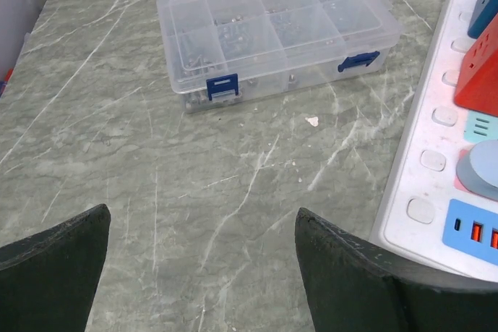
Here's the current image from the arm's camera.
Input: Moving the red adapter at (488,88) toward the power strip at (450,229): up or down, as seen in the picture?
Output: down
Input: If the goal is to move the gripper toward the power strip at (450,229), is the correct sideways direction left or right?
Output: right
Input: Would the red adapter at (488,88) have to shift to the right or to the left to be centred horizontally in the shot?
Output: left
